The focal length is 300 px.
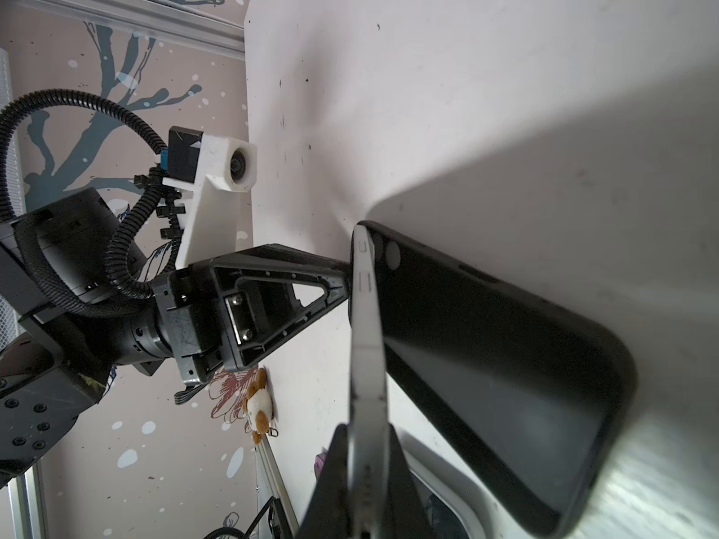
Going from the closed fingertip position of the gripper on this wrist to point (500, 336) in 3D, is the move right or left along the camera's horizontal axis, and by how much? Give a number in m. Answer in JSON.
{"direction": "right", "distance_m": 0.050}

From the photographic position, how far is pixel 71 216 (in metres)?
0.189

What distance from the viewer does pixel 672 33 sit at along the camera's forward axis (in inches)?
2.64

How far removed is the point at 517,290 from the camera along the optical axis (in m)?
0.107

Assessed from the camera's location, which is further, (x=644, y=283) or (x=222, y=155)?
(x=222, y=155)

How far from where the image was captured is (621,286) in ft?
0.265

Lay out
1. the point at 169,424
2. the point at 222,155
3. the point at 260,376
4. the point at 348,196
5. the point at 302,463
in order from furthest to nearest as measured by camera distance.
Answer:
1. the point at 169,424
2. the point at 260,376
3. the point at 302,463
4. the point at 348,196
5. the point at 222,155

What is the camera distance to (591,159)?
0.084 metres

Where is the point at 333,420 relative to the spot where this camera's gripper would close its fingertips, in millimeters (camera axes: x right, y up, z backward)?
(-24, -79, -183)

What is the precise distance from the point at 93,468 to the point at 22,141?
1.753ft

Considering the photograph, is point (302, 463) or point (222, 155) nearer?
point (222, 155)

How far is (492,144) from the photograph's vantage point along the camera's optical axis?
111 mm

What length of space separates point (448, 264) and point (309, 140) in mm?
203

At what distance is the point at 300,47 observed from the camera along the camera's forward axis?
284mm

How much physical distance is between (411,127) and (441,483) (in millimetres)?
164

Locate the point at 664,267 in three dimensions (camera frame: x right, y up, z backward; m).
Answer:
(0.075, 0.001, -0.073)

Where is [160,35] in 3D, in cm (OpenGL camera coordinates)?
(-34.7, 38.3, -52.8)

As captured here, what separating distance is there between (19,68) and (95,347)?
0.519 m

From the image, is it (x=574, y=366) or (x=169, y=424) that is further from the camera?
(x=169, y=424)

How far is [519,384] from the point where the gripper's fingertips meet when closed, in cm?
5.6

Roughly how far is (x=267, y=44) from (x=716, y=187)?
1.537ft

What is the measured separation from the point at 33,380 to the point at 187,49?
58.2 centimetres

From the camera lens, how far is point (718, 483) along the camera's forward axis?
0.069m

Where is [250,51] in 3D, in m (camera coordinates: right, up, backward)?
(-0.176, 0.331, -0.489)

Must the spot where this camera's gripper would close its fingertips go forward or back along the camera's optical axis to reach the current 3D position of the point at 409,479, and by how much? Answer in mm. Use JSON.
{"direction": "back", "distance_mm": 24}

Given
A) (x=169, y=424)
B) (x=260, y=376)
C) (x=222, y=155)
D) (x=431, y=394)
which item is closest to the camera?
(x=431, y=394)

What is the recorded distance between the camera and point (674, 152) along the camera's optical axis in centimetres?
6.9
